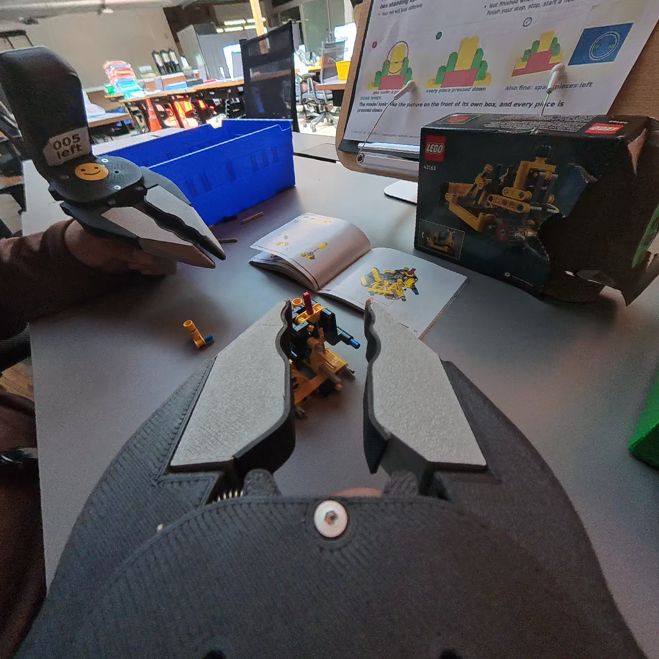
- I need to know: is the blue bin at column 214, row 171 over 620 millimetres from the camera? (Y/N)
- N
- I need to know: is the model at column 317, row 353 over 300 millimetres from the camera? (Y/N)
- N
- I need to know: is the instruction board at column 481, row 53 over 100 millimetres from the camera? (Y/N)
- Y
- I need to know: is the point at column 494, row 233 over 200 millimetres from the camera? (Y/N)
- Y
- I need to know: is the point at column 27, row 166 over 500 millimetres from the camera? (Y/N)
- Y
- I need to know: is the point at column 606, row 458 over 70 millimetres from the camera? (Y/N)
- Y
